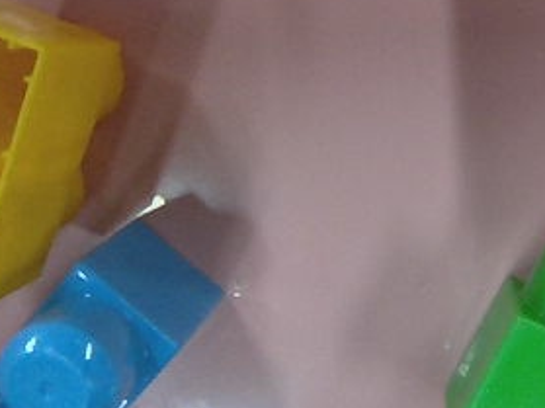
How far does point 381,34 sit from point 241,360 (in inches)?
3.81

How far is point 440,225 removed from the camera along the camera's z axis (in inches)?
9.21

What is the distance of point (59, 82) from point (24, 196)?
26 mm

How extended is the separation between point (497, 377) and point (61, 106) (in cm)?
11.6

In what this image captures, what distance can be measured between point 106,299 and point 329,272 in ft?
0.195

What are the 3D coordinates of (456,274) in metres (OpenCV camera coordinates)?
(0.048, 0.019, 0.237)

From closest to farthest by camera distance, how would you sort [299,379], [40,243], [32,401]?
[32,401] < [40,243] < [299,379]

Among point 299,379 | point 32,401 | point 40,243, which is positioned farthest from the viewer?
point 299,379

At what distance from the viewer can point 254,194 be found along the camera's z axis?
0.793ft

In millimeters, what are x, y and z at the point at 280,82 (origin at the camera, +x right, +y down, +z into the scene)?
(2, -31, 233)

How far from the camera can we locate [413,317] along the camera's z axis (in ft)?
0.793

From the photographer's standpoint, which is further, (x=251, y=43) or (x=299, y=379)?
(x=299, y=379)

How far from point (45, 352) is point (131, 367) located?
0.020 metres

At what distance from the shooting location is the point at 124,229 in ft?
0.788

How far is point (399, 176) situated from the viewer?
23.3cm

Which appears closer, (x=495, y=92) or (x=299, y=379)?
(x=495, y=92)

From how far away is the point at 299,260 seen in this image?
0.244 metres

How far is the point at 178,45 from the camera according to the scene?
236mm

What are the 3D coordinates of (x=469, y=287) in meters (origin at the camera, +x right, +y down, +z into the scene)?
(0.052, 0.022, 0.237)

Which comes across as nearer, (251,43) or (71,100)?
(71,100)

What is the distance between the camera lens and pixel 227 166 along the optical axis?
0.792ft

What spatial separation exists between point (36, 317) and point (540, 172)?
4.88 inches

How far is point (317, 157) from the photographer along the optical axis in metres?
0.236
